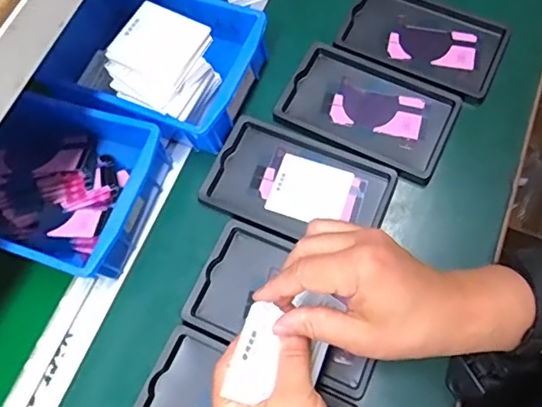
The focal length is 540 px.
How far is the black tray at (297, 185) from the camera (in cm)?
50.0
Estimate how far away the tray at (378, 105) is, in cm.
52.4
